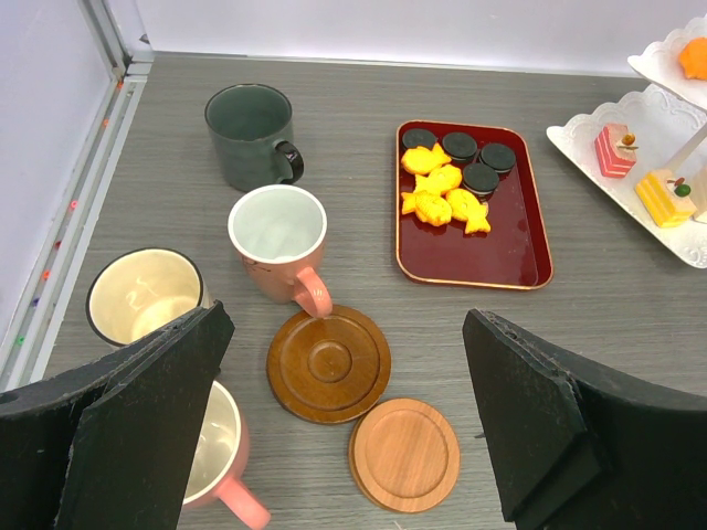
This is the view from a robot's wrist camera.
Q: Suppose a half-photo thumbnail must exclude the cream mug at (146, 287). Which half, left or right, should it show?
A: Right.
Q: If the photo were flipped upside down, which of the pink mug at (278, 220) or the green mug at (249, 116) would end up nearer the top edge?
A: The pink mug.
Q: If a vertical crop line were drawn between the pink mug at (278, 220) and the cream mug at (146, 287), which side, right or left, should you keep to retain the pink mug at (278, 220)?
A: Right.
